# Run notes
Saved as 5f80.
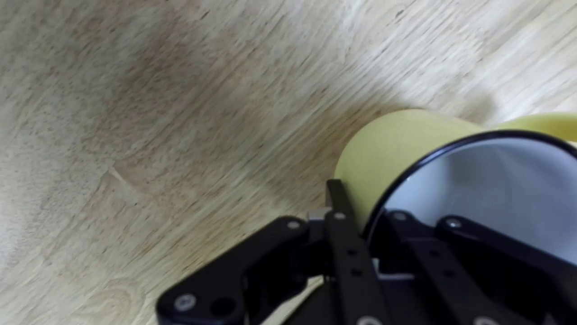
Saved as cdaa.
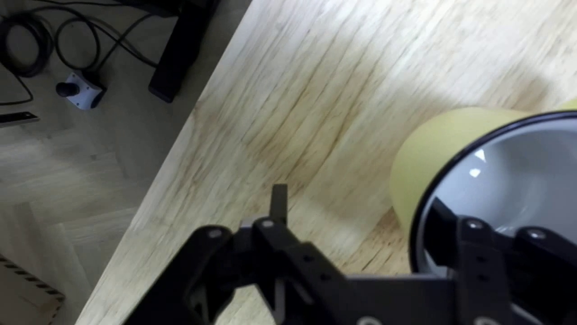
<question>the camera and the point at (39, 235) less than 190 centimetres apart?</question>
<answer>Yes.</answer>
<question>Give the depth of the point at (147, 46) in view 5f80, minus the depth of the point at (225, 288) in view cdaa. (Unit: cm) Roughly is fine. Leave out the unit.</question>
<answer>7</answer>
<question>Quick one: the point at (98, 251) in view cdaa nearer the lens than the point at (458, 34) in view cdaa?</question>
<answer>No.</answer>
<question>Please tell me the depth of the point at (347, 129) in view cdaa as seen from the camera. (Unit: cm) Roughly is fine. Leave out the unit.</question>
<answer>20</answer>
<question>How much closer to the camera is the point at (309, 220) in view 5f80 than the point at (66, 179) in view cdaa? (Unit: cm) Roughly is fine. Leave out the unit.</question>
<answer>86</answer>
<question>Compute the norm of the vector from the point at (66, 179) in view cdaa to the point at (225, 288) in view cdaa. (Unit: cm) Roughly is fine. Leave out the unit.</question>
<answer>110</answer>
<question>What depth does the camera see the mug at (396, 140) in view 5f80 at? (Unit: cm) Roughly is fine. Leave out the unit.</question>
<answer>15</answer>
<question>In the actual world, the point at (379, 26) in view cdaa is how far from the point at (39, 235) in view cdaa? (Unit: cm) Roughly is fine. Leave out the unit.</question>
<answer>126</answer>
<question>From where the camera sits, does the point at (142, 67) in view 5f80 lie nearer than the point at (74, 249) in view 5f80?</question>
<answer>Yes.</answer>
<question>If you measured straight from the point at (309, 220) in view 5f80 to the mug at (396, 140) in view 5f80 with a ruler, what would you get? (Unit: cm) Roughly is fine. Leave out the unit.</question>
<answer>5</answer>
